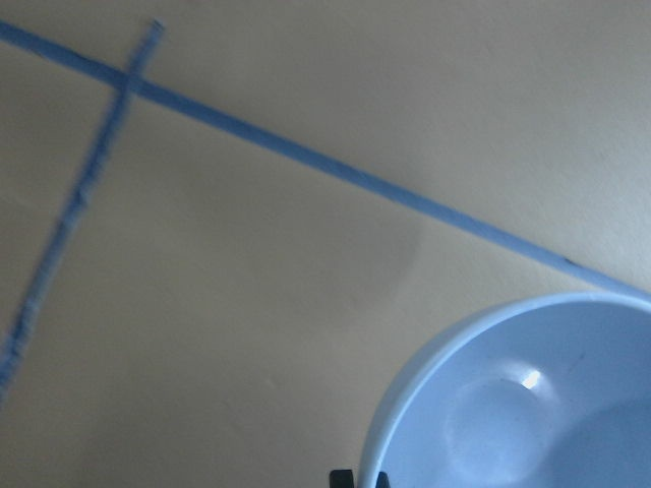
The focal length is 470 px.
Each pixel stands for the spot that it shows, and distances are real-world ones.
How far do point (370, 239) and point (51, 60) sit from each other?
0.652 ft

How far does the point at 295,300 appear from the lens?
0.921ft

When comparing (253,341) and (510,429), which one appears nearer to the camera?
(510,429)

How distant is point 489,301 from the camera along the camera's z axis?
0.308 meters

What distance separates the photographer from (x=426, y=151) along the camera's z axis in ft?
0.959

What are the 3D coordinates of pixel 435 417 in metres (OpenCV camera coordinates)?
(0.047, 0.073, 0.201)

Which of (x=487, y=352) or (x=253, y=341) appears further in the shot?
(x=253, y=341)

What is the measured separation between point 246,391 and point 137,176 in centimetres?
13.7

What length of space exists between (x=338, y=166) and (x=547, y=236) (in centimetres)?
14.9

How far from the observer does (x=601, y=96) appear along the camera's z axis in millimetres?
316

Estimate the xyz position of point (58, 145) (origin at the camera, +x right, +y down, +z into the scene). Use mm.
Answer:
(-141, -53, 249)

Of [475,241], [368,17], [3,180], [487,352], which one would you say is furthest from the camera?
[475,241]

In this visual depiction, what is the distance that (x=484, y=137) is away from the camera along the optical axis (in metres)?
0.300

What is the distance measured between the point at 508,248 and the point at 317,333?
0.445ft

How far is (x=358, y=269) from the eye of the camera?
0.288 meters

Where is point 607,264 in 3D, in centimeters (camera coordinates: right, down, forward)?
(19.4, 1.2, 32.5)

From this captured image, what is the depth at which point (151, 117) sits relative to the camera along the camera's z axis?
258mm

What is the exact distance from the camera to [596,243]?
32.2 cm

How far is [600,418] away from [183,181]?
234mm

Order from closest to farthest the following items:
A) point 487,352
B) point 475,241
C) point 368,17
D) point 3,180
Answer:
point 487,352 → point 3,180 → point 368,17 → point 475,241

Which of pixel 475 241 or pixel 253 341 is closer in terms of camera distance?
pixel 253 341

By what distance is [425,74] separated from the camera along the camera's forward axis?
28.9 cm

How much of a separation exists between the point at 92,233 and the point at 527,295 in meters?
0.269
